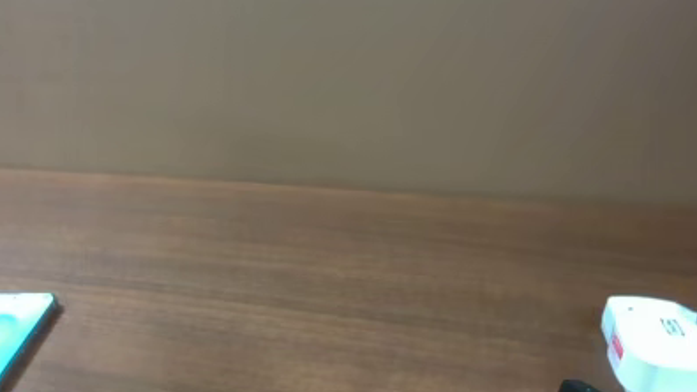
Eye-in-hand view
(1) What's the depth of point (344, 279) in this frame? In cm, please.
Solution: About 47.1 cm from the camera.
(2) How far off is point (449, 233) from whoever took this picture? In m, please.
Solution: About 0.548 m from the camera.
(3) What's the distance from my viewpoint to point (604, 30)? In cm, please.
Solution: The depth is 55.0 cm.
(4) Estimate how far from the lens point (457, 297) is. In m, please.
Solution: I'd say 0.455 m.
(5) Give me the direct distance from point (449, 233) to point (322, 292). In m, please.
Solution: Close to 0.153 m.
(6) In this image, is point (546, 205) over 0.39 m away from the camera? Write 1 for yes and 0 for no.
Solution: 1
